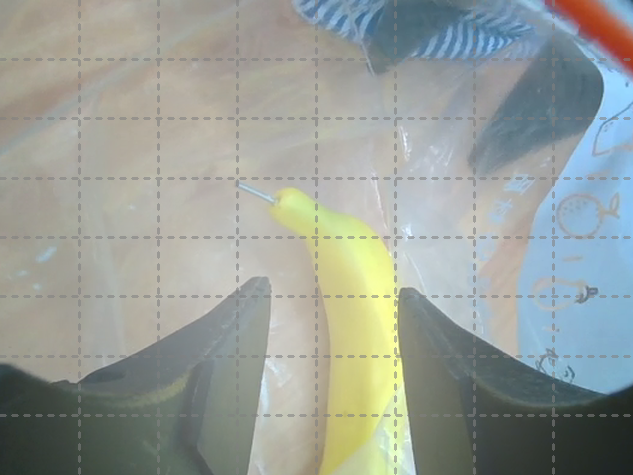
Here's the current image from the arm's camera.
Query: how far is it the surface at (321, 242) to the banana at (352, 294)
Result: The surface at (321, 242) and the banana at (352, 294) sit about 2.6 cm from each other.
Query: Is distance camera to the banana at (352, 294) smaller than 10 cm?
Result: No.
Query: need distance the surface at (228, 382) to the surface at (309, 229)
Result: A straight line from the surface at (228, 382) to the surface at (309, 229) would be 10.7 cm long.
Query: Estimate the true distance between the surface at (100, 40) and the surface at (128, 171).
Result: From the surface at (100, 40) to the surface at (128, 171) it is 6.5 cm.
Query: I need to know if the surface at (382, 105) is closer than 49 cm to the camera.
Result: Yes.
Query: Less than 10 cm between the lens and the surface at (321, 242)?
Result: No.
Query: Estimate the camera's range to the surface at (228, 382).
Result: The surface at (228, 382) appears at a camera distance of 9.6 cm.
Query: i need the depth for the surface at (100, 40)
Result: Measured from the camera, the surface at (100, 40) is 22.3 cm away.
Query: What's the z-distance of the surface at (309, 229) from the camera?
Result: From the viewpoint of this photo, the surface at (309, 229) is 19.7 cm away.
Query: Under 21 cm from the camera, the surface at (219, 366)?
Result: Yes.
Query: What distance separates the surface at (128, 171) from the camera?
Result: The surface at (128, 171) sits 21.4 cm from the camera.
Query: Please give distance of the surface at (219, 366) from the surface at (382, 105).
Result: The Euclidean distance from the surface at (219, 366) to the surface at (382, 105) measures 23.5 cm.
